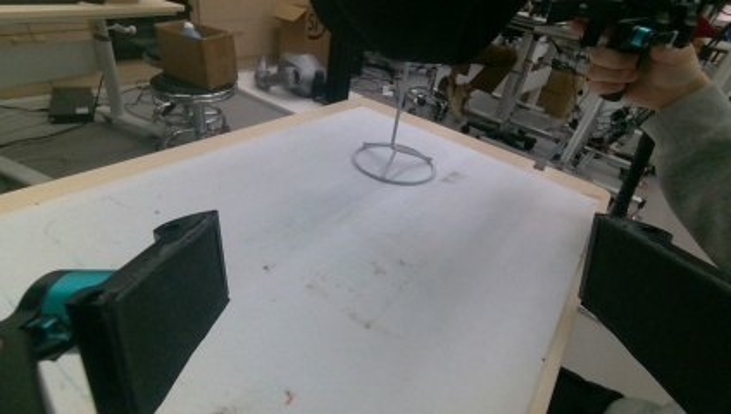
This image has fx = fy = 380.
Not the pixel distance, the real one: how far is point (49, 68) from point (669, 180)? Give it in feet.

7.7 ft

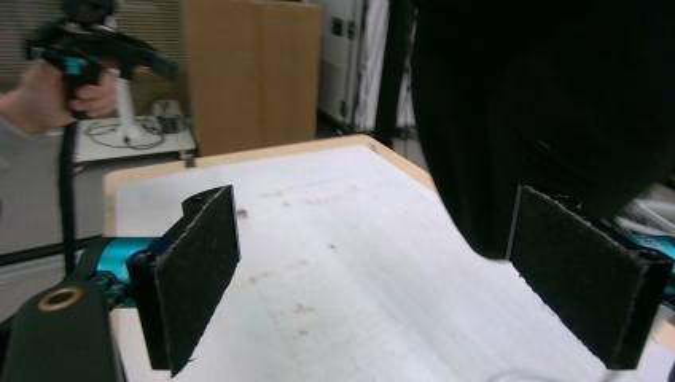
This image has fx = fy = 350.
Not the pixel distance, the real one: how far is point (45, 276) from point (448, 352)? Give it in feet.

4.7 ft

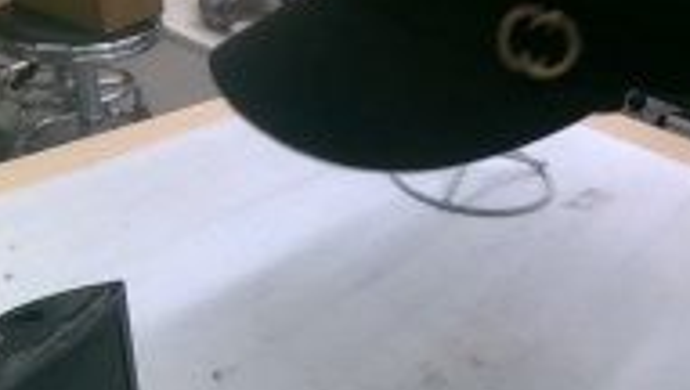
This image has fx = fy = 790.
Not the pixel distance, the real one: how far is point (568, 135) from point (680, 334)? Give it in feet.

1.0 ft

